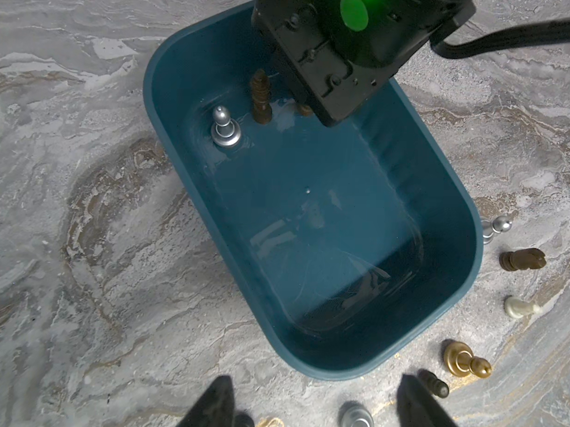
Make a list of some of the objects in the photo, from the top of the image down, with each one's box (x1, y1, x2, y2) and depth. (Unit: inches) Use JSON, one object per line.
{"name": "blue plastic bin", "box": [144, 3, 483, 380], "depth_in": 10.3}
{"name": "brown wooden chess piece", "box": [250, 69, 272, 125], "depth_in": 9.1}
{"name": "brown wooden chess piece", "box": [499, 248, 546, 271], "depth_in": 9.9}
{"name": "white chess piece", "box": [504, 296, 542, 319], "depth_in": 10.4}

